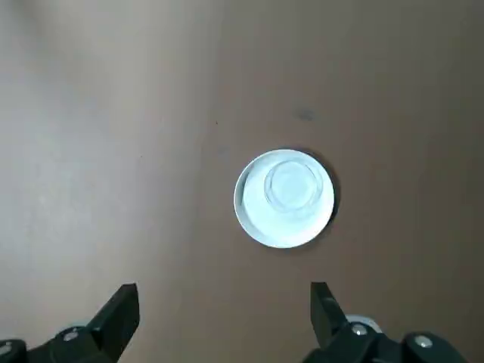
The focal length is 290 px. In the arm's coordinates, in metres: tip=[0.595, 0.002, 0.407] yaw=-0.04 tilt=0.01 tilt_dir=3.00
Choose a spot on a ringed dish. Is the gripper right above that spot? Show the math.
Ringed dish: pixel (284, 197)
Where the gripper would land: (241, 187)
Error right in the image: about 0.081 m
Error up in the image: about -0.020 m
Image right, in the arm's axes = (cos(yaw), sin(yaw)) = (cos(-0.04), sin(-0.04)) = (0.999, -0.040)
Image up, in the arm's axes = (-sin(yaw), cos(yaw)) = (0.040, 0.999)
Move = error right * image right + error up * image up = 0.081 * (0.999, -0.040) + (-0.020) * (0.040, 0.999) = (0.080, -0.023) m
Goal = tip + move = (0.595, 0.002) + (0.080, -0.023) = (0.675, -0.021) m
Length of the move = sqrt(0.080^2 + (-0.023)^2) = 0.083 m
Lined up (within 0.02 m)? 0.083 >= 0.02, so no
